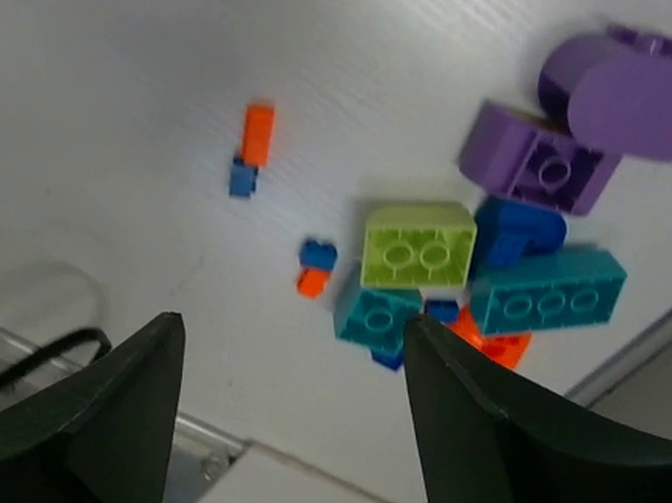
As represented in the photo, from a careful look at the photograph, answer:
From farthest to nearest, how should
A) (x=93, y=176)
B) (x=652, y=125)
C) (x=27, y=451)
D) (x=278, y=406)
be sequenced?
(x=278, y=406) → (x=93, y=176) → (x=652, y=125) → (x=27, y=451)

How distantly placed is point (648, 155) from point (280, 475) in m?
0.26

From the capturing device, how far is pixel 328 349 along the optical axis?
0.32 m

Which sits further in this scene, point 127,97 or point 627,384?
point 627,384

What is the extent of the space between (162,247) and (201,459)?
0.13 m

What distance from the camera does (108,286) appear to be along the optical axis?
11.28 inches

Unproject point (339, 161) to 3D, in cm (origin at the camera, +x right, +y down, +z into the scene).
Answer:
(0.1, -3.9, 26.2)

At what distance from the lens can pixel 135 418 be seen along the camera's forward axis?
0.336 ft

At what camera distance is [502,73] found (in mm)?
247

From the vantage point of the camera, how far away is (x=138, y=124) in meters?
0.24

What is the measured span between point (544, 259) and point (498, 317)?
33 millimetres

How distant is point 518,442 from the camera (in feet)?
0.24

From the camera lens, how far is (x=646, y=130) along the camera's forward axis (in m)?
0.23

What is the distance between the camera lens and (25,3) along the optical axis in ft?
0.71

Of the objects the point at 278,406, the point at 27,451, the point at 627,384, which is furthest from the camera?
the point at 627,384

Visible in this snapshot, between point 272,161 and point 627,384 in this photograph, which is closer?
point 272,161

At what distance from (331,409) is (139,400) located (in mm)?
246

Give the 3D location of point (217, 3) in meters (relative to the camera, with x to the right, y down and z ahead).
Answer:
(-0.045, -0.093, 0.223)

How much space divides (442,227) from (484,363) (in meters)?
0.15

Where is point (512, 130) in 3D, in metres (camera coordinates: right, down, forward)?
(0.068, -0.048, 0.240)

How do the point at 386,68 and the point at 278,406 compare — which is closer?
the point at 386,68

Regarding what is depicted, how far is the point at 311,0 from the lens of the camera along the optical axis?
0.739 ft

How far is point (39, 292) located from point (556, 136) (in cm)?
24.2
